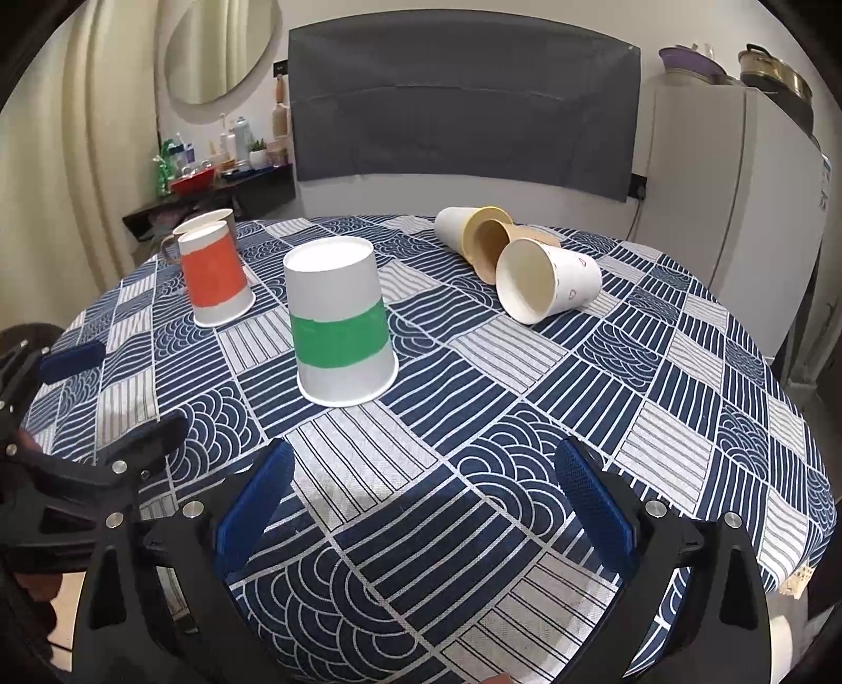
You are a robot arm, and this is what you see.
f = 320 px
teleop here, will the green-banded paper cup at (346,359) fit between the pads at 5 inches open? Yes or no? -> Yes.
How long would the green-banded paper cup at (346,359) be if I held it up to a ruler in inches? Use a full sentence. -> The span of the green-banded paper cup at (346,359) along its longest direction is 4 inches.
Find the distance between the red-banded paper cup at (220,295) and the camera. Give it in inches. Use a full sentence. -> From where the picture was taken, the red-banded paper cup at (220,295) is about 10 inches away.
